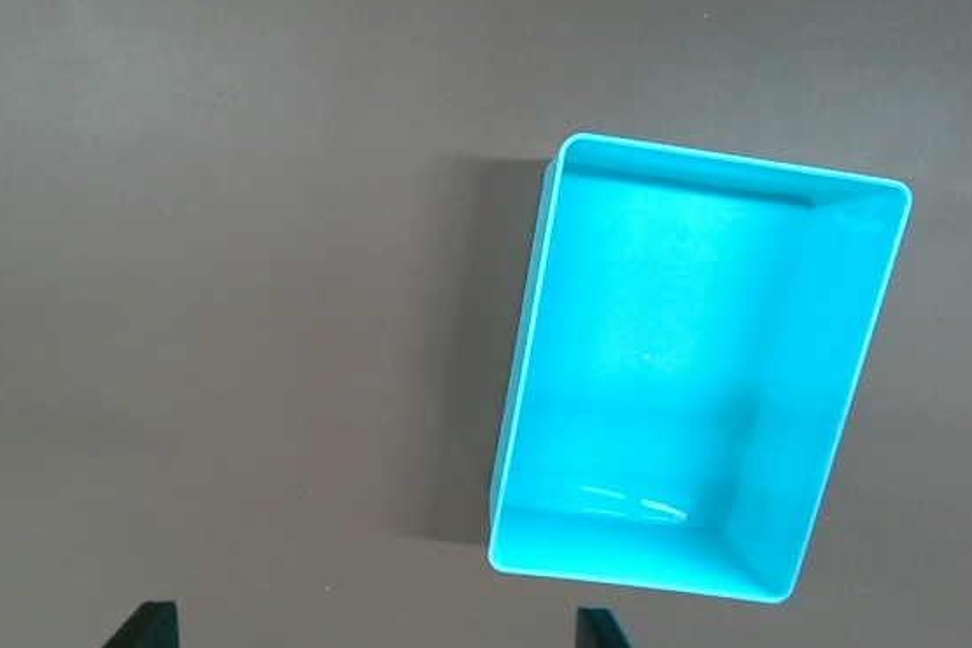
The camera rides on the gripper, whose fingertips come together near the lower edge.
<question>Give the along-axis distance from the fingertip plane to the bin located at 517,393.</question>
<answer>That'd be 13.3 inches.</answer>
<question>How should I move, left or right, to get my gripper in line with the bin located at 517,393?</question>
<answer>Easy: right.</answer>
